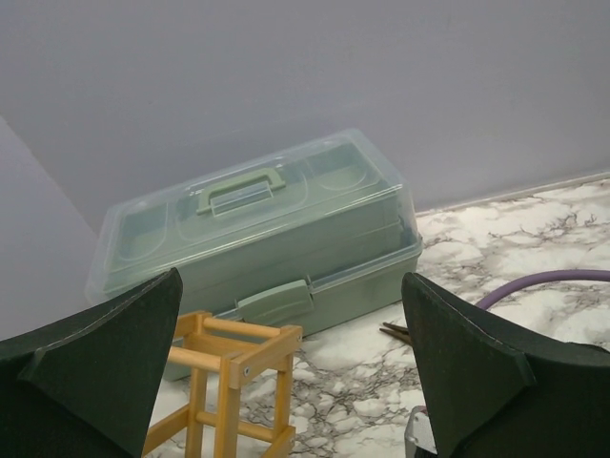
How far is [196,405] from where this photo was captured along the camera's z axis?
0.41 m

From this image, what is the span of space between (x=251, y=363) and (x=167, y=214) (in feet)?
0.94

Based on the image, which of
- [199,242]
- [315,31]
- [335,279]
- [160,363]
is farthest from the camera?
[315,31]

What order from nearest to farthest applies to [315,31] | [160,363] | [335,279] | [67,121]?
[160,363] → [335,279] → [315,31] → [67,121]

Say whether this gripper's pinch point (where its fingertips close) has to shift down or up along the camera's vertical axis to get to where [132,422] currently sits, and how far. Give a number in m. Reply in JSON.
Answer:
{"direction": "down", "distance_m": 0.036}

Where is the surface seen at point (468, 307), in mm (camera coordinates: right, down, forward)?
(45, 21, 105)

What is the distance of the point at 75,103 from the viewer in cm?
54.7

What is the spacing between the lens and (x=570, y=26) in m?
0.54

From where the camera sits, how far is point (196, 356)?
298mm

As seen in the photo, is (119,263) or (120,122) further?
(120,122)

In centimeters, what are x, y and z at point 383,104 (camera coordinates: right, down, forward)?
(12.0, -20.5, 59.1)

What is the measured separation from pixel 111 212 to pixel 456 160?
57.3 centimetres

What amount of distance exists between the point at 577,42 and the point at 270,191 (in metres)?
0.51

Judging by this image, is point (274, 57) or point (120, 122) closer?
point (274, 57)

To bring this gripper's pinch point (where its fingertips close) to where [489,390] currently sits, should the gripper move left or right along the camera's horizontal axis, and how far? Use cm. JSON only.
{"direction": "right", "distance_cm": 4.6}

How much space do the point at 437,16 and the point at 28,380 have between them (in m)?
0.61

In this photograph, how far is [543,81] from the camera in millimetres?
587

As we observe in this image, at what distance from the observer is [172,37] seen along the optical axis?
50.8 cm

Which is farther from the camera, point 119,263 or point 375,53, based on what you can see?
point 375,53

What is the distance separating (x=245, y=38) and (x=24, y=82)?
0.32m

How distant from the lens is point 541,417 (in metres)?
0.06

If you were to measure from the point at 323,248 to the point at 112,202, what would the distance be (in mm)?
416

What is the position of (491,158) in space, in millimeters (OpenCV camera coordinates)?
(330, -134, 668)

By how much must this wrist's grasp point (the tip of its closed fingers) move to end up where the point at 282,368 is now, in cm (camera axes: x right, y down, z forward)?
(-1.9, 11.5, 22.1)

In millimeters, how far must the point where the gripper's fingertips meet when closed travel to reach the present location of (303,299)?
332

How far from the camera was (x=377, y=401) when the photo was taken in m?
0.47

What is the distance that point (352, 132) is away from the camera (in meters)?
0.58
